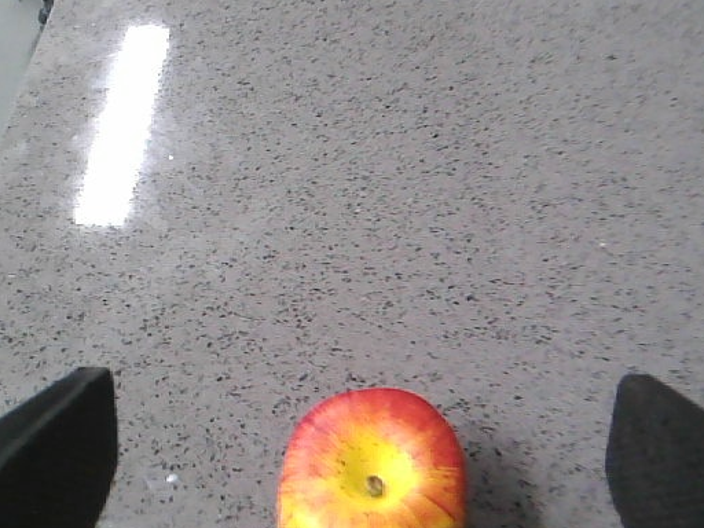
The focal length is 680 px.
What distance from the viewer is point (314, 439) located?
23.5cm

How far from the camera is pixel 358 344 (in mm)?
319

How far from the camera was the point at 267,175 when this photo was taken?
377mm

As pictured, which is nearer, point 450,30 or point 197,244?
point 197,244

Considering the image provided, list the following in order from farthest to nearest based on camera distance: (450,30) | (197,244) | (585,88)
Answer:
(450,30), (585,88), (197,244)

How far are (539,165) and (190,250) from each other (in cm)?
19.4

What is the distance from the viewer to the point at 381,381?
308 millimetres

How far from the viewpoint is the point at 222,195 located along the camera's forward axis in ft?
1.216

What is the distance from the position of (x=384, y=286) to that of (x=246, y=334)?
7.0 cm

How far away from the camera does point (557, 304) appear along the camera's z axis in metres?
0.326

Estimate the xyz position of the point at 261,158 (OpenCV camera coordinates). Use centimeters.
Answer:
(-5.1, -6.0, 38.4)

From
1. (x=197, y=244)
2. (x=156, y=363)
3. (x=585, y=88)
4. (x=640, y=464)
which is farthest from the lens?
(x=585, y=88)

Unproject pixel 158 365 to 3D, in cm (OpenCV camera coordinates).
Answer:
(-8.9, 4.7, 31.7)

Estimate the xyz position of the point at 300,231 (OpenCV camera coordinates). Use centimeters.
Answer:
(-2.7, -1.7, 35.6)

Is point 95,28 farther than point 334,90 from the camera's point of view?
Yes

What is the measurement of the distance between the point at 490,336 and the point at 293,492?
13.2 cm

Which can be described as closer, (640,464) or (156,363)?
(640,464)

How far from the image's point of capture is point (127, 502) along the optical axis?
11.18 inches

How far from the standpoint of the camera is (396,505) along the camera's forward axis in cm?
21.5

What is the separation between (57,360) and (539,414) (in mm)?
220

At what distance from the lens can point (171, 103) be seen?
16.14 inches

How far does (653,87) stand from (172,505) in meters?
0.348

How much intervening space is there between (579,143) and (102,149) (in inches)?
10.67
